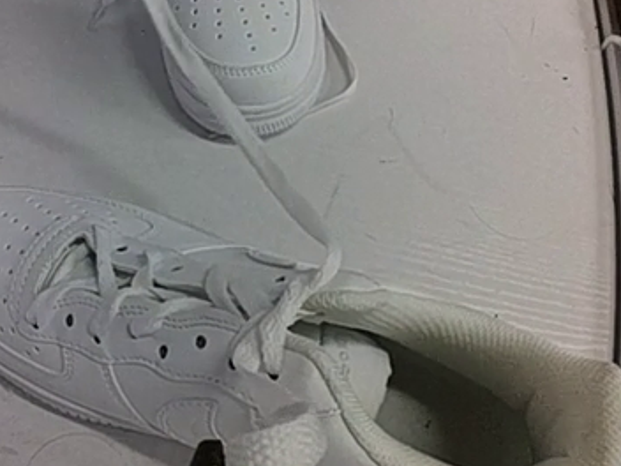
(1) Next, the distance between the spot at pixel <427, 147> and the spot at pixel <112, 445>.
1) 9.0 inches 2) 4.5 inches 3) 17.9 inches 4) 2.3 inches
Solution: 1
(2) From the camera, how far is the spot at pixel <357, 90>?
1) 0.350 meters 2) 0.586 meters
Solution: 1
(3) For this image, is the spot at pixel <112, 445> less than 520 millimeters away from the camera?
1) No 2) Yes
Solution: 2
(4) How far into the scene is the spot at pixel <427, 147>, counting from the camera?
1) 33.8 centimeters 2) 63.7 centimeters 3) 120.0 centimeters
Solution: 1
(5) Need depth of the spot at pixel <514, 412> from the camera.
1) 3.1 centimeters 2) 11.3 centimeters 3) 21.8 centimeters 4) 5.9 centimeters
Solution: 3
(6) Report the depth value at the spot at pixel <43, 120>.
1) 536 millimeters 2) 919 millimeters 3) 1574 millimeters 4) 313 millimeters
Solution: 4
